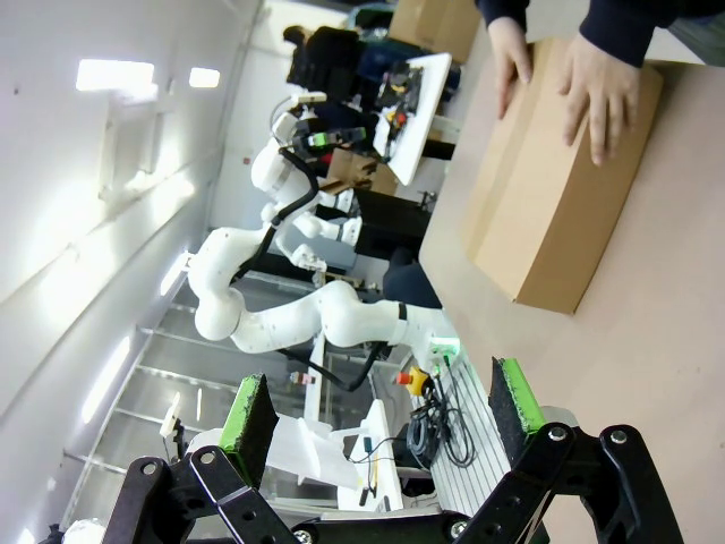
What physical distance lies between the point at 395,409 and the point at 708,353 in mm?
3464

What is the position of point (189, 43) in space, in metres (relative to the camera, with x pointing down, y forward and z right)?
(-2.439, 3.502, -1.781)

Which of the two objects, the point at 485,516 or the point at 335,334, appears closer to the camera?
the point at 485,516

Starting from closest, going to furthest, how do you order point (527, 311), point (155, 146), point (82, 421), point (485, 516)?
1. point (485, 516)
2. point (527, 311)
3. point (82, 421)
4. point (155, 146)

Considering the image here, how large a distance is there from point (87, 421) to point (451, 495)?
11.156ft

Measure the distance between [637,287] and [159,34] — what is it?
3776mm

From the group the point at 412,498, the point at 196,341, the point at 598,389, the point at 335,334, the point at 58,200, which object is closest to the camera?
the point at 598,389

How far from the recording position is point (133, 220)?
3387 millimetres

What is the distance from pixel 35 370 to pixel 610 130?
3062 mm

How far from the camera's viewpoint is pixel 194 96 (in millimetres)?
4186

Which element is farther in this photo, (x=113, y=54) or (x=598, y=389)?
(x=113, y=54)

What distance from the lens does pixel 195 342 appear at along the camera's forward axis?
15.234 feet

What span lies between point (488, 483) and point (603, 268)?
57.9 centimetres

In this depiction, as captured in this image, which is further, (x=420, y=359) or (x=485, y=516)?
(x=420, y=359)

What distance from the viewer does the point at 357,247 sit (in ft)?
9.648

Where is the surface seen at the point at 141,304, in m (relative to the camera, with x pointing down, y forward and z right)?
(0.258, 4.098, -2.442)

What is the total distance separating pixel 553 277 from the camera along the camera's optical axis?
0.483 metres

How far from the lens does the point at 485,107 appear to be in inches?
36.62

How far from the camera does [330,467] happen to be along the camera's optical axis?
1167 millimetres

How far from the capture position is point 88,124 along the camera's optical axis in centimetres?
218.0

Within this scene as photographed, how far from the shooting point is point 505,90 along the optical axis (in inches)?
22.82

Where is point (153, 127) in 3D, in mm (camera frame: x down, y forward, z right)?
(-1425, 3322, -1948)

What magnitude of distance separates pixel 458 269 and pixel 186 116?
14.180ft
